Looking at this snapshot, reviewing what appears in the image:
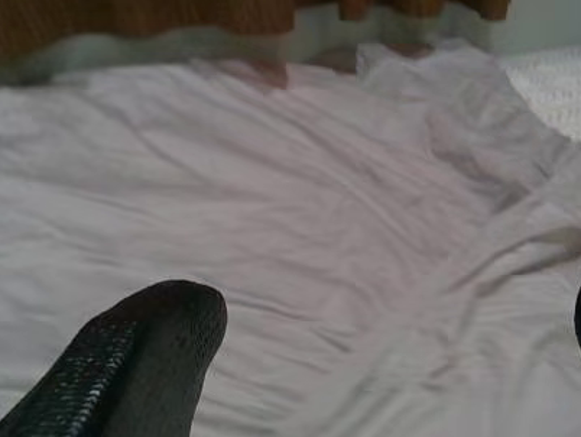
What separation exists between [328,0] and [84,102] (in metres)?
0.43

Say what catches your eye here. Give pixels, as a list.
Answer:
- ridge (529, 181)

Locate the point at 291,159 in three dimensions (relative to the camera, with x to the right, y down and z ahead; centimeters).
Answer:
(0.3, -7.5, 77.1)

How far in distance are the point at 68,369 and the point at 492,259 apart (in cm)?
44.8

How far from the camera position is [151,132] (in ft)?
2.82

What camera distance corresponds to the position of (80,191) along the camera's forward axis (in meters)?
0.73

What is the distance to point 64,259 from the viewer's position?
0.62m

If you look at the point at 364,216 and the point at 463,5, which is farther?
the point at 463,5

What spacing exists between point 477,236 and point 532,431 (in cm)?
20.7

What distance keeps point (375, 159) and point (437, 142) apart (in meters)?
0.09

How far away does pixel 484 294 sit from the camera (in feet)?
1.46

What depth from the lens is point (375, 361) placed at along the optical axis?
0.42 m

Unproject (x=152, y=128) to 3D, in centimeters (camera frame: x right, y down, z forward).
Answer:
(-19.4, -12.7, 87.3)

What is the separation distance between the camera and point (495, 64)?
3.280 ft

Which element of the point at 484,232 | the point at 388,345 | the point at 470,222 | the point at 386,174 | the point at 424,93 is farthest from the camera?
the point at 424,93

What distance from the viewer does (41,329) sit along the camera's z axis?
538mm

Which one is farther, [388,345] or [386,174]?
[386,174]

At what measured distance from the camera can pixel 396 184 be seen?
698mm
